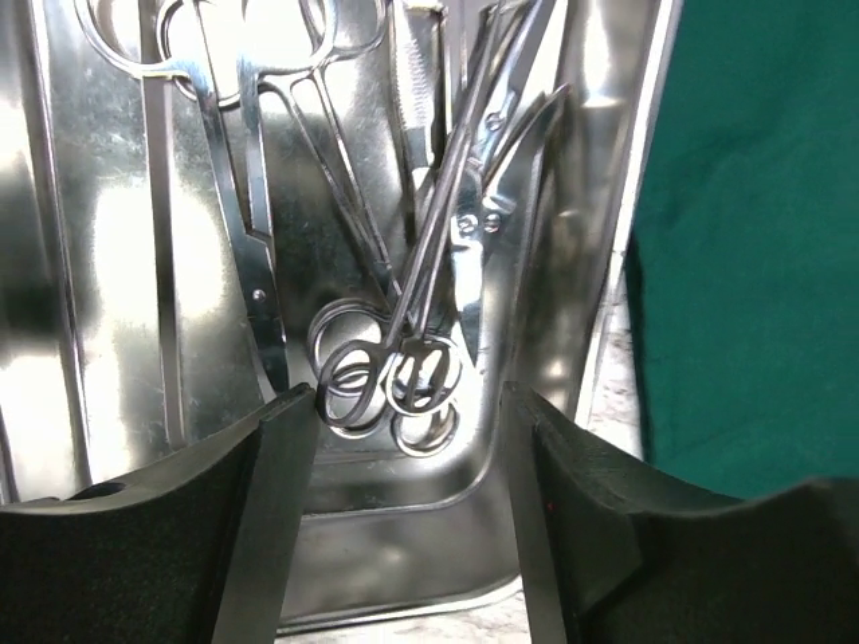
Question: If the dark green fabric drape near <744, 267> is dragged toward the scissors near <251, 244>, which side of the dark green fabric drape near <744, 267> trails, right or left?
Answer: Right

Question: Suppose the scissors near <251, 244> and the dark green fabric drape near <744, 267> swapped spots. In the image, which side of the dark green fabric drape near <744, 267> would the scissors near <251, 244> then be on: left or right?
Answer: Right

